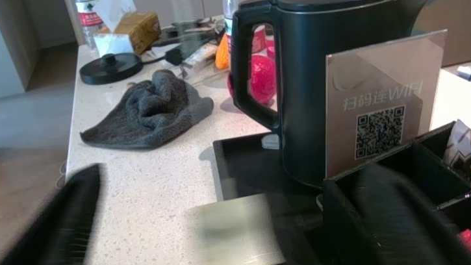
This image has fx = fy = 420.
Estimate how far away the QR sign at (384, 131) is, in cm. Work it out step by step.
Real span ~ 4.7 cm
Edge pixels: (356, 138), (403, 127)
Apparent span = sqrt((403 - 356)**2 + (138 - 127)**2) = 48 px
Distance from the camera = focal length * real span / apparent span = 420 * 4.7 / 48 = 41.1 cm
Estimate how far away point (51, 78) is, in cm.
353.0
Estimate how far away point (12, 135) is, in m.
2.74
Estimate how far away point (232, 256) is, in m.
0.41
